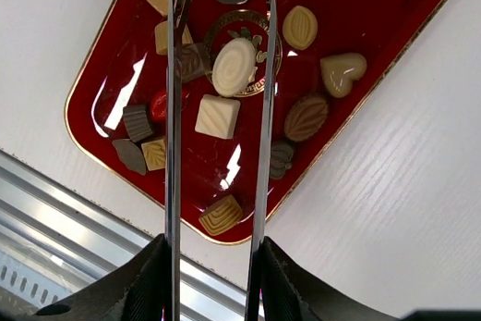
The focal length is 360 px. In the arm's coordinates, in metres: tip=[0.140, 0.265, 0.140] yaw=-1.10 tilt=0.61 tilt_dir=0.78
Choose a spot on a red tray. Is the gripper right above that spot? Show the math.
Red tray: at (377, 24)
Spot straight below the gripper: (251, 175)
Error right in the image ≈ 0.075 m
Error up in the image ≈ 0.101 m
Image right, in the arm's axes = (cos(yaw), sin(yaw)) = (cos(-1.10), sin(-1.10)) = (0.454, -0.891)
Image up, in the arm's axes = (-sin(yaw), cos(yaw)) = (0.891, 0.454)
Move = error right · image right + error up · image up = 0.075 · (0.454, -0.891) + 0.101 · (0.891, 0.454) = (0.124, -0.021) m
New position = tip + move = (0.140, 0.265) + (0.124, -0.021) = (0.264, 0.244) m
Length of the move = √(0.124² + (-0.021)²) = 0.126 m
Lined up (within 0.02 m)? 0.126 ≥ 0.02, so no
